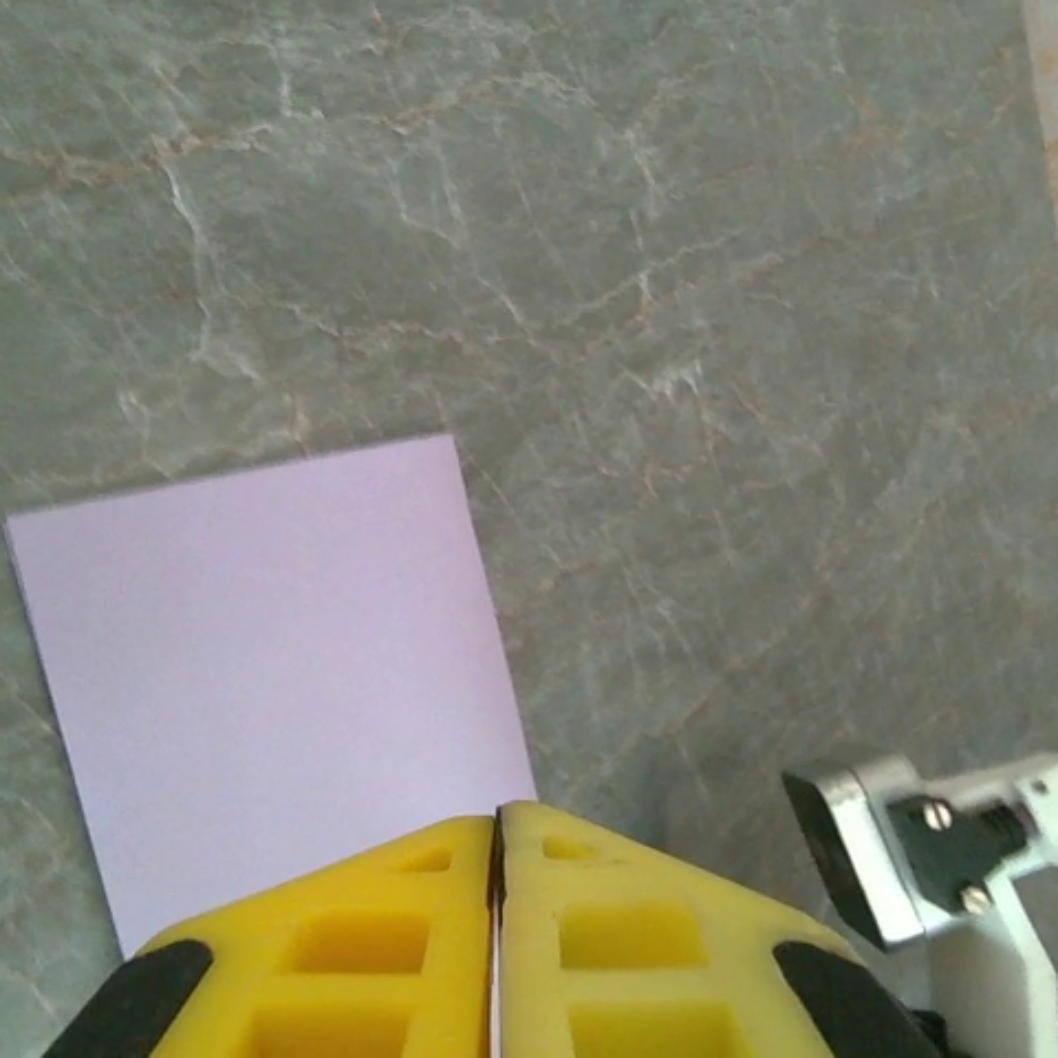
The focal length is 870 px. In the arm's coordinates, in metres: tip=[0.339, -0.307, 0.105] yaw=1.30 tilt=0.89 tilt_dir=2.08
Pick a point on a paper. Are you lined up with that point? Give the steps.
Paper: at (270, 644)
Where the gripper would land if it went straight down: (189, 769)
Offset right in the image ≈ 0.015 m
Offset up in the image ≈ 0.023 m
Image right, in the arm's axes = (cos(yaw), sin(yaw)) = (cos(1.30), sin(1.30)) = (0.267, 0.964)
Image up, in the arm's axes = (-sin(yaw), cos(yaw)) = (-0.964, 0.267)
Move = offset right × image right + offset up × image up = 0.015 × (0.267, 0.964) + 0.023 × (-0.964, 0.267) = (-0.018, 0.021) m
Goal = tip + move = (0.339, -0.307) + (-0.018, 0.021) = (0.321, -0.286) m
Length of the move = √((-0.018)² + 0.021²) = 0.028 m
Lined up (within 0.02 m)? 0.028 ≥ 0.02, so no
